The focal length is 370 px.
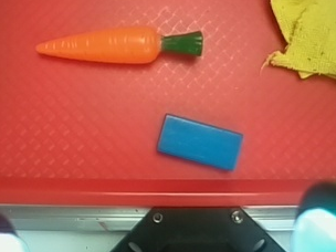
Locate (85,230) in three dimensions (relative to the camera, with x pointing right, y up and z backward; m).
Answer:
(-0.064, -0.081, -0.284)

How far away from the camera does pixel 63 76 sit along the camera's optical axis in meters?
0.29

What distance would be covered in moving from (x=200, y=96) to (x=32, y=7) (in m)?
0.15

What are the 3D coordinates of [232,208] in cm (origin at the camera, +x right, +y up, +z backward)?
(4.8, -6.1, -27.4)

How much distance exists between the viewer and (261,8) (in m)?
0.29

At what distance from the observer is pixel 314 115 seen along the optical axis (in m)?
0.29

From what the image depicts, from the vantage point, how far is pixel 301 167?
0.29m

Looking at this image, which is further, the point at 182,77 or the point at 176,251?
the point at 182,77

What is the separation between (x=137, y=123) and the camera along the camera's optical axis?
287mm

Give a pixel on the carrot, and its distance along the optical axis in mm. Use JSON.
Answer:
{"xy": [105, 44], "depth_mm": 268}

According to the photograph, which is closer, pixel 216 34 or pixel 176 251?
pixel 176 251

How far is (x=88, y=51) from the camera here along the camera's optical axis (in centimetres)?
27.1

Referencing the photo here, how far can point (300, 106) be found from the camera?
0.29 metres

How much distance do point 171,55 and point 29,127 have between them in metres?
0.13

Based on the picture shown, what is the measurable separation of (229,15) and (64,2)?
0.13 meters

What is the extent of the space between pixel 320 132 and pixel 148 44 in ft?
0.50

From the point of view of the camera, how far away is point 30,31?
11.32 inches

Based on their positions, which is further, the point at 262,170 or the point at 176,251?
the point at 262,170
